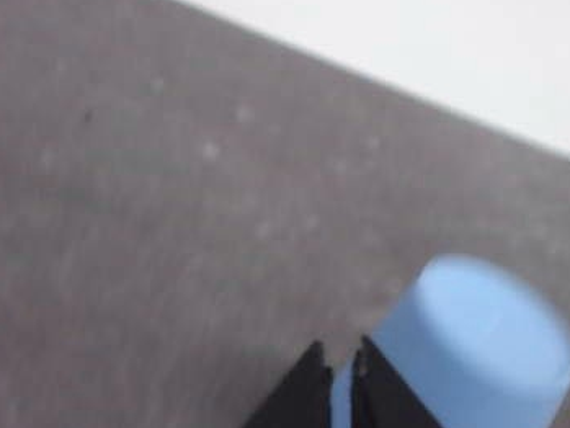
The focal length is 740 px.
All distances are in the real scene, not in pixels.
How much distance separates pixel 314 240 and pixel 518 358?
10.68 inches

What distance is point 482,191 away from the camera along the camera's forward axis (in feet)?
2.06

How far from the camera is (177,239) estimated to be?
0.40 m

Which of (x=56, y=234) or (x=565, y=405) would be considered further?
(x=565, y=405)

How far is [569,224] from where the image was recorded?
2.094 feet

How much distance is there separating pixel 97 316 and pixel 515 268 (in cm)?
31.3

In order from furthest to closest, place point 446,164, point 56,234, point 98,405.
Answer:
point 446,164
point 56,234
point 98,405

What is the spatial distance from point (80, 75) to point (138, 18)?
15.0 cm

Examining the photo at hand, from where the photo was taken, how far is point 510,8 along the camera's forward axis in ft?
2.35

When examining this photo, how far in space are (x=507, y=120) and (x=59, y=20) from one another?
18.09 inches

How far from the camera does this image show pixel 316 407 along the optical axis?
0.331 ft

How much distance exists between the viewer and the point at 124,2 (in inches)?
26.46

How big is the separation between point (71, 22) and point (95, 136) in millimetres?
169

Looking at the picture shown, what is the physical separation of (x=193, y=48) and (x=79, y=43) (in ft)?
0.36

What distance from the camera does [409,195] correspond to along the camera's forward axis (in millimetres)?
564

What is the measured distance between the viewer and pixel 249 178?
491 millimetres

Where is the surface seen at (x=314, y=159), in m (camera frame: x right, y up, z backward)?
(0.022, 0.041, -0.553)

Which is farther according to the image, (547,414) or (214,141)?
(214,141)

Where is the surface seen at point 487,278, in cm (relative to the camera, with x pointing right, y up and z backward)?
(6.1, -2.0, -22.1)

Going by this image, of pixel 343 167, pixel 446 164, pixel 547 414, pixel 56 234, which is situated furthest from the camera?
pixel 446 164

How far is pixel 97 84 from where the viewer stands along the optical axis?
1.705ft

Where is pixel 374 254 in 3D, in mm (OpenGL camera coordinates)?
(57, -26, -471)

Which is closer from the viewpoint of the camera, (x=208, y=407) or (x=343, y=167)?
(x=208, y=407)
